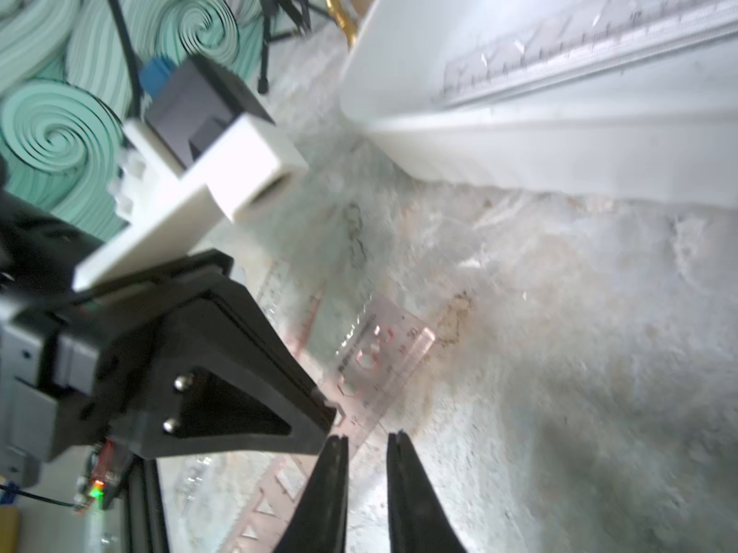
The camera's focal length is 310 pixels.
Now determine: the spot at pixel (x=228, y=460) or the spot at pixel (x=633, y=502), which is farther from the camera?
=> The spot at pixel (x=228, y=460)
Relative to the camera, is the spot at pixel (x=417, y=305) farther off than the spot at pixel (x=299, y=25)? Reply YES or NO.
=> NO
How far do you reckon the spot at pixel (x=633, y=502) is from the spot at pixel (x=114, y=520)?
=> 446 mm
